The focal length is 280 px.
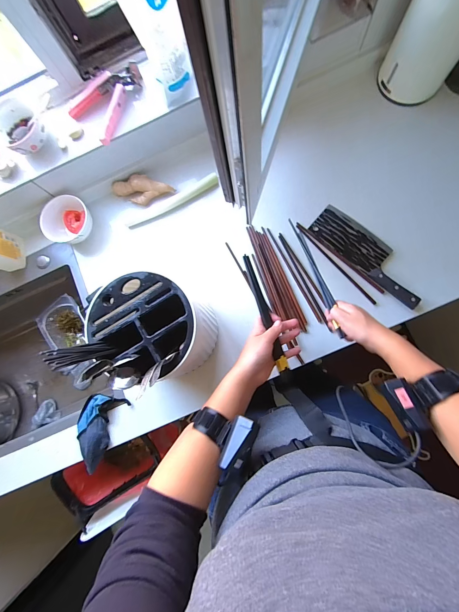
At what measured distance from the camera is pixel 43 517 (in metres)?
1.234

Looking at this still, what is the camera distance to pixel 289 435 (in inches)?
16.15

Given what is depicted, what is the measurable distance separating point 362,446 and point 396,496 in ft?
0.594

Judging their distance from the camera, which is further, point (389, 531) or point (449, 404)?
point (449, 404)

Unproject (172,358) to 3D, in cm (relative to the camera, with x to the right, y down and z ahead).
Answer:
(-8.7, 8.0, 42.1)

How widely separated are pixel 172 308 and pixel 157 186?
14.71 inches

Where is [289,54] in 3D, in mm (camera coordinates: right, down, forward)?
(109, -456, 501)

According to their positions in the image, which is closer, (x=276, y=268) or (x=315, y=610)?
(x=315, y=610)

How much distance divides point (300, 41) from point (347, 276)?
451 millimetres

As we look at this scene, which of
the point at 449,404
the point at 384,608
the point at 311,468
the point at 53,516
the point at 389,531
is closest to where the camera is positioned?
the point at 384,608

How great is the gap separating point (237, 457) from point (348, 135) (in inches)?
33.61

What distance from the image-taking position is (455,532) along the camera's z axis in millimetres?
180

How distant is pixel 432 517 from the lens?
0.189 m

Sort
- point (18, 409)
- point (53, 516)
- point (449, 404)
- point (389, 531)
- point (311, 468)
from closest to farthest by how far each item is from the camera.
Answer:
1. point (389, 531)
2. point (311, 468)
3. point (449, 404)
4. point (18, 409)
5. point (53, 516)

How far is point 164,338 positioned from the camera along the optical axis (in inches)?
17.61

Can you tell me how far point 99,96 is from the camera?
605 mm

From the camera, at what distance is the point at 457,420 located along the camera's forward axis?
352mm

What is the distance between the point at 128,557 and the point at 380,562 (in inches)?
8.80

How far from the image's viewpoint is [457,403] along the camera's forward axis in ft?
1.166

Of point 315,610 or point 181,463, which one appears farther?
point 181,463

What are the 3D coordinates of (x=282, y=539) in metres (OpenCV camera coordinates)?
(0.038, 0.165, 0.196)

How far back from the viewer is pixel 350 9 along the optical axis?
578 mm

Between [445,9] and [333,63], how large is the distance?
0.213m
